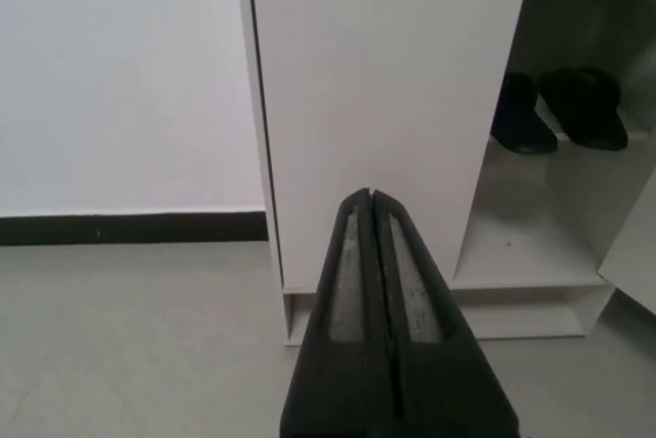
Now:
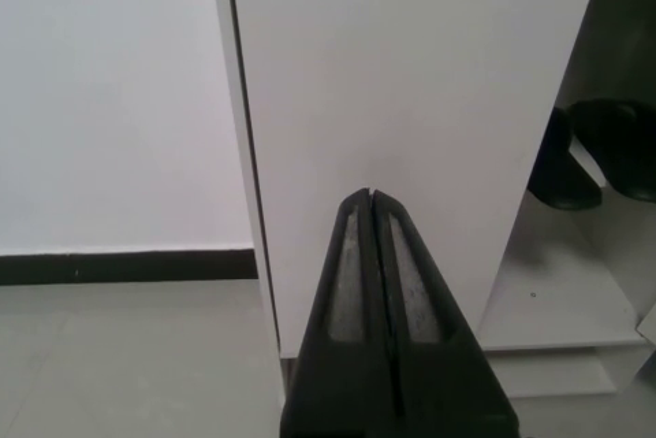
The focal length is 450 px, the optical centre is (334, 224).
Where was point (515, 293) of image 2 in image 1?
[493, 243]
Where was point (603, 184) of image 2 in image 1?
[561, 136]
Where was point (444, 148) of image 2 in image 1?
[421, 94]
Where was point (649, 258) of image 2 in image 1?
[608, 208]
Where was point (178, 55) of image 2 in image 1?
[196, 30]
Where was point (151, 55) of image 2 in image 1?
[172, 30]
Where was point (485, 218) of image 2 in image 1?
[458, 158]
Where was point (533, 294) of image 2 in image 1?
[508, 244]
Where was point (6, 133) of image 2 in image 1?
[41, 101]
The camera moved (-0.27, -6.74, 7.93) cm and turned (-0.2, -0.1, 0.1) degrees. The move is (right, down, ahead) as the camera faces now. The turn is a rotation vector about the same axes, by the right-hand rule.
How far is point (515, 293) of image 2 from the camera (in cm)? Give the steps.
Same point in image 1: (493, 243)
Lens distortion: small
With the camera's turn undone = (493, 243) rotated by (0.2, 0.1, -0.1) degrees = (494, 241)
Parallax in y = 241 - 293 = -52 px
Pixels from centre = 241 - 224 = 17 px
Depth = (focal length * move down - pixels from centre * move ahead) / parallax = (450 * (-6.74) - 17 * 7.93) / (-52) = (-3033 - 134.81) / (-52) = -3167.81 / (-52) = 60.9 cm
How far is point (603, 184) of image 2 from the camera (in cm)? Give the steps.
Same point in image 1: (561, 136)
Lens distortion: small
With the camera's turn undone = (561, 136) rotated by (0.2, 0.1, -0.1) degrees = (562, 134)
Parallax in y = 134 - 184 = -50 px
Pixels from centre = 134 - 224 = -90 px
Depth = (focal length * move down - pixels from centre * move ahead) / parallax = (450 * (-6.74) - (-90) * 7.93) / (-50) = (-3033 - (-713.7)) / (-50) = -2319.3 / (-50) = 46.4 cm
